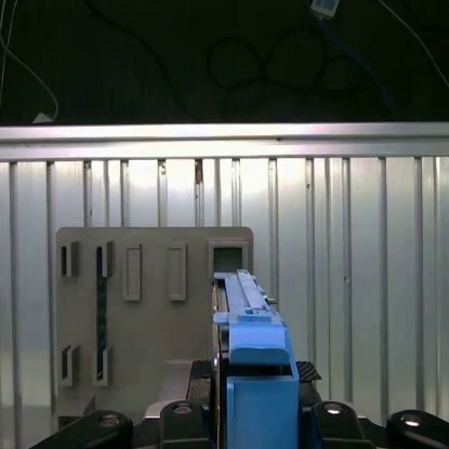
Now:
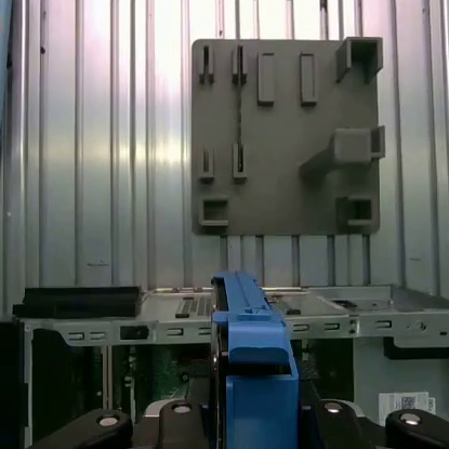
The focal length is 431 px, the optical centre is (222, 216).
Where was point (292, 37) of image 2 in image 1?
[163, 222]
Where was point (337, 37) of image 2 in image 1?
[211, 220]
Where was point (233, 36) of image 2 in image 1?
[101, 220]
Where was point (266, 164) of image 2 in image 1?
[134, 360]
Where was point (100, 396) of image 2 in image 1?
out of view
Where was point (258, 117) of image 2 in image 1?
[125, 313]
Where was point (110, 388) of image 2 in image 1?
out of view
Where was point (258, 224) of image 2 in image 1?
hidden
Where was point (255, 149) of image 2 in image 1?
[123, 345]
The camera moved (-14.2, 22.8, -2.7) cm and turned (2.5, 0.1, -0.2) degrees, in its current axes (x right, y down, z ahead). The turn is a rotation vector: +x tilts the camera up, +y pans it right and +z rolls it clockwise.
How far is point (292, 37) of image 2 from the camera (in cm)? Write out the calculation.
Match in image 1: (163, 222)
Lens distortion: small
Without the rotation = (163, 222) rotated by (-2.5, -0.1, 0.2) degrees = (162, 241)
Shift in y = 241 − 37 = 204 px
Pixels from centre = 241 − 216 = 25 px
Depth = (focal length × move down − pixels from centre × move ahead) / shift = (431 × 22.8 − 25 × (-2.7)) / 204 = (9826.8 − (-67.5)) / 204 = 9894.3 / 204 = 48.5 cm
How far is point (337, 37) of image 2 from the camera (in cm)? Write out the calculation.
Match in image 1: (211, 220)
Lens distortion: small
Without the rotation = (211, 220) rotated by (-2.5, -0.1, 0.2) degrees = (210, 239)
Shift in y = 239 − 37 = 202 px
Pixels from centre = 239 − 216 = 23 px
Depth = (focal length × move down − pixels from centre × move ahead) / shift = (431 × 22.8 − 23 × (-2.7)) / 202 = (9826.8 − (-62.1)) / 202 = 9888.9 / 202 = 49.0 cm
